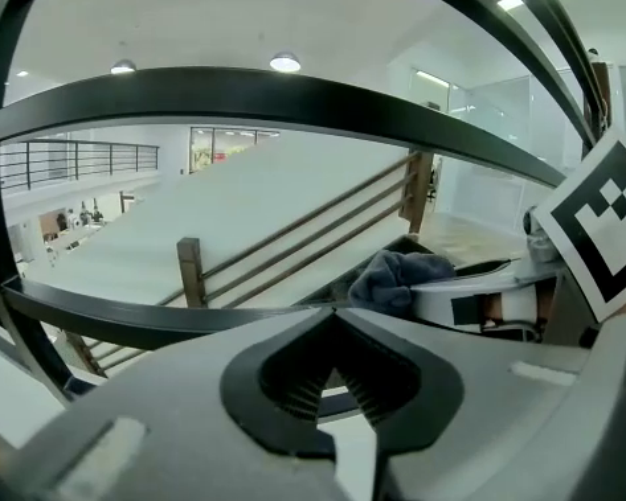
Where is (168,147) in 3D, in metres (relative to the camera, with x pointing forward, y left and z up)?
(5.760, 5.288, 3.442)

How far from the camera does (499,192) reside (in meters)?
2.173

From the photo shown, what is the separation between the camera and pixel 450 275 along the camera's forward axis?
0.160 metres

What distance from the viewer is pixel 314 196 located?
156.4 centimetres

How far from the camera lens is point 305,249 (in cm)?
173.0

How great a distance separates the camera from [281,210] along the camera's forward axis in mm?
1570

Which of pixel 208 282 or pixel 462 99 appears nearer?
pixel 208 282

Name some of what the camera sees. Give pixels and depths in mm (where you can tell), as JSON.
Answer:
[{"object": "handrail", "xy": [275, 97]}, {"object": "cloth", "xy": [396, 279], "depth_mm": 170}]

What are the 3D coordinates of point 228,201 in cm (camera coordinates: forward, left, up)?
(148.2, 66.9, 36.6)

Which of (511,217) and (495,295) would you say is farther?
(511,217)

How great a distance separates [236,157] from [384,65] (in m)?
2.441

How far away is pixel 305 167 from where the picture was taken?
4.815 feet

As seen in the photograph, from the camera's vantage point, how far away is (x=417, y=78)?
2131 mm

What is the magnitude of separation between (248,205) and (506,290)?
1.603 metres

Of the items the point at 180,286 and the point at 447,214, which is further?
the point at 447,214

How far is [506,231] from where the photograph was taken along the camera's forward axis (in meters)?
2.165

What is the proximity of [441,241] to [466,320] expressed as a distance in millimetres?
1900

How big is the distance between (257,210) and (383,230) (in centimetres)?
112.5
